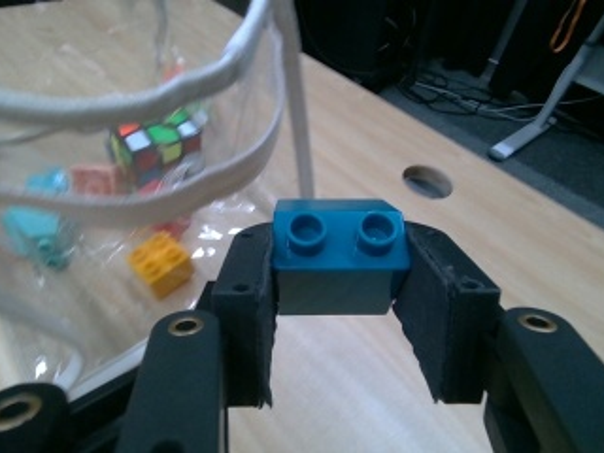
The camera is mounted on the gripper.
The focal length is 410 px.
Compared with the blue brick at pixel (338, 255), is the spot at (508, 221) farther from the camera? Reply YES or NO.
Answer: YES.
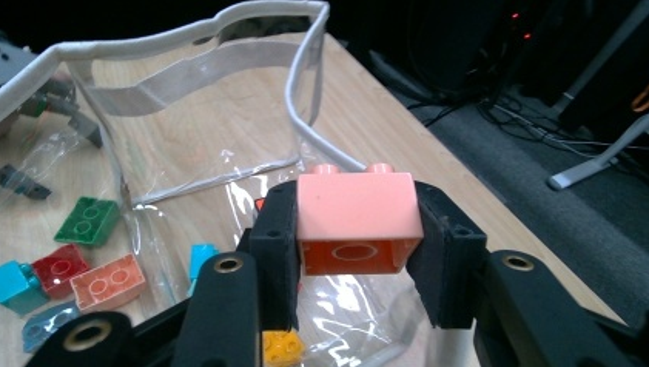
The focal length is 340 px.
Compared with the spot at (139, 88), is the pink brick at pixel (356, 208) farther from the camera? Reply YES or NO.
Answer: NO.
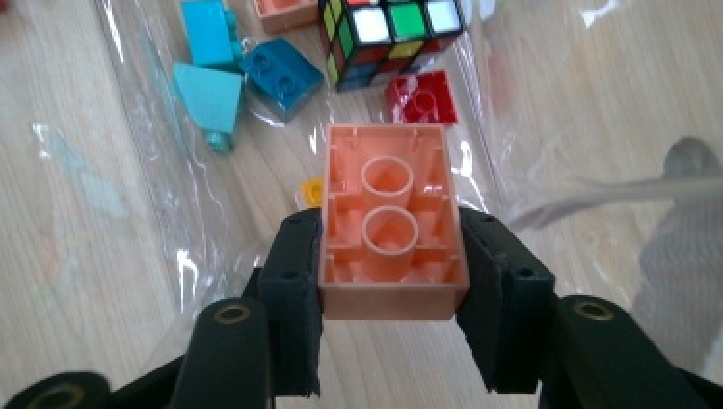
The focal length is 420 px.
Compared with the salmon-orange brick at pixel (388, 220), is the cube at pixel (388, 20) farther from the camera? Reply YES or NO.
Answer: YES.
